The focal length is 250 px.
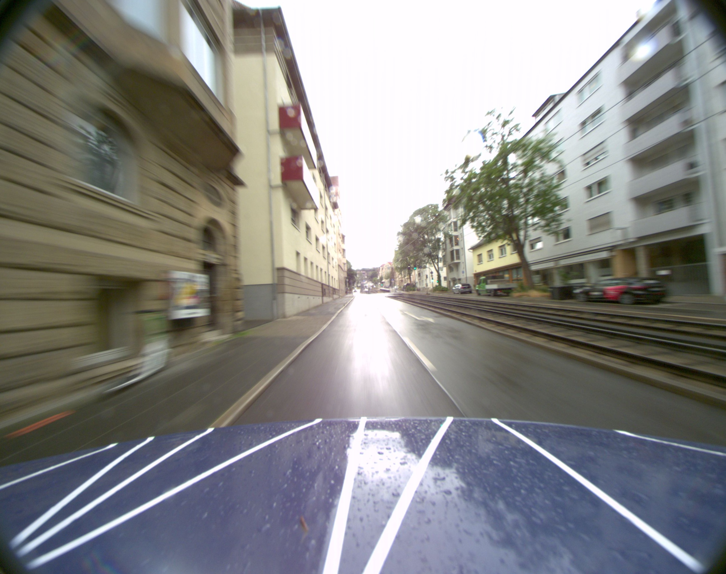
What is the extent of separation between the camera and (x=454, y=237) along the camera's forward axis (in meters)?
48.9

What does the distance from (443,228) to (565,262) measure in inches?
1004

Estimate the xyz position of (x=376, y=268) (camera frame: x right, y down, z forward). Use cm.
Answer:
(334, -602, 7259)

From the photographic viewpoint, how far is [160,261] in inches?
215

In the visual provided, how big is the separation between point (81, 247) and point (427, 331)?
356 inches

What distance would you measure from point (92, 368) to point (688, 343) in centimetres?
1271

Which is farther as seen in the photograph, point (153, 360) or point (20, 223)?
point (153, 360)

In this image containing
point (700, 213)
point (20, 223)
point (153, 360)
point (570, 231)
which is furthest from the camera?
point (570, 231)

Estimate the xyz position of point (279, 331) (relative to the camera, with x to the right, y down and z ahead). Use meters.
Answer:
(-3.34, 1.62, 10.01)

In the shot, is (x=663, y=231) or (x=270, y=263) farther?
(x=663, y=231)

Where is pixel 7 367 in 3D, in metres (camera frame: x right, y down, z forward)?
(-4.24, 0.92, 3.03)

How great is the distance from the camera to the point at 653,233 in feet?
52.3

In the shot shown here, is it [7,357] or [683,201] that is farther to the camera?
[683,201]

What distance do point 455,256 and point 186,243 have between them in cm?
4809

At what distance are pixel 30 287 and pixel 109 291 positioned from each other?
1610mm

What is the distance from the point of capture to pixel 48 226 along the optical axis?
353 centimetres

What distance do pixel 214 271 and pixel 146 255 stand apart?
2.90 m

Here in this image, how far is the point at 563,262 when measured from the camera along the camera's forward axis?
23.6 metres

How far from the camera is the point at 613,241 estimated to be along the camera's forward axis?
1860 centimetres

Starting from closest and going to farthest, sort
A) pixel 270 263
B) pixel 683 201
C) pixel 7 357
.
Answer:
pixel 7 357, pixel 270 263, pixel 683 201

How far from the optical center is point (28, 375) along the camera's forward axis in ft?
10.5

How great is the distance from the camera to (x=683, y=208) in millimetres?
17116

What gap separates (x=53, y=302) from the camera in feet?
11.4
